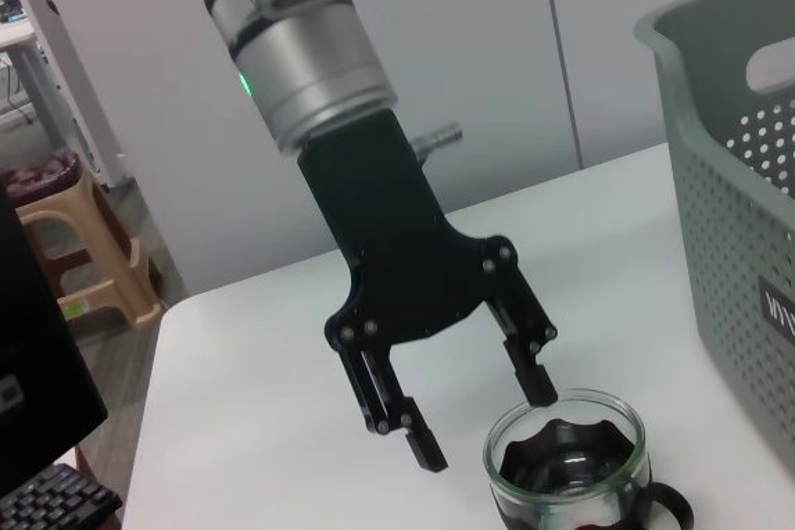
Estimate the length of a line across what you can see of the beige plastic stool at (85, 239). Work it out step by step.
True span ≈ 46.3 cm
Opposite edges: (48, 162), (118, 308)
Span in pixels = sqrt((118 - 48)^2 + (308 - 162)^2) = 162 px
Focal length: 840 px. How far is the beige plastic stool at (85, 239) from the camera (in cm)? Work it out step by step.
Depth = focal length * true span / span in pixels = 840 * 46.3 / 162 = 240.1 cm
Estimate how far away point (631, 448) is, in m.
0.394
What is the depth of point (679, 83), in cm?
37.6
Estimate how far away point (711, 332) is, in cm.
44.7
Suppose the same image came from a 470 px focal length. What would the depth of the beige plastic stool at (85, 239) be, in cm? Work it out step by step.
Depth = focal length * true span / span in pixels = 470 * 46.3 / 162 = 134.3 cm
